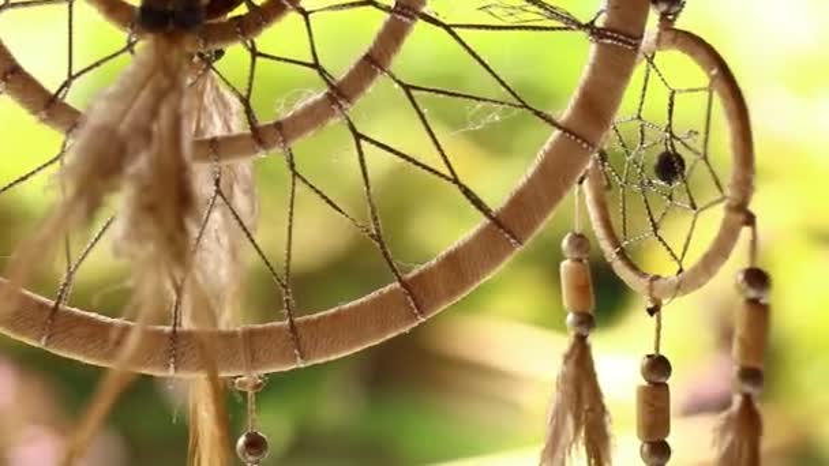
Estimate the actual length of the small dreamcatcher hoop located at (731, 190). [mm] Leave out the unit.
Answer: 59
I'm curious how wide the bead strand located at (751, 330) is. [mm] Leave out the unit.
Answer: 7
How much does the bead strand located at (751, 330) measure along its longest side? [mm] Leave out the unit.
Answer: 29
